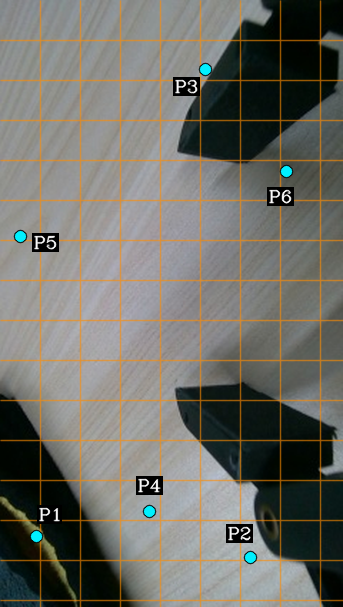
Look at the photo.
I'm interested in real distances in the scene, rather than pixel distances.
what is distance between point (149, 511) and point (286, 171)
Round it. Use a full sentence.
Between point (149, 511) and point (286, 171), the distance is 13 cm.
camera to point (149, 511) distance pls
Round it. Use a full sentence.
The range from the camera to point (149, 511) is 12 cm.
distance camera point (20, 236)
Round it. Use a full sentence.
Point (20, 236) is at a depth of 16 cm.
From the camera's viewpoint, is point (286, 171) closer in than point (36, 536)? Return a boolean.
true
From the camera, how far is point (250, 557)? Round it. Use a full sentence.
Relative to the camera, point (250, 557) sits at a depth of 10 cm.
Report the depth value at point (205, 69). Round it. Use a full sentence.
The camera is separated from point (205, 69) by 11 cm.
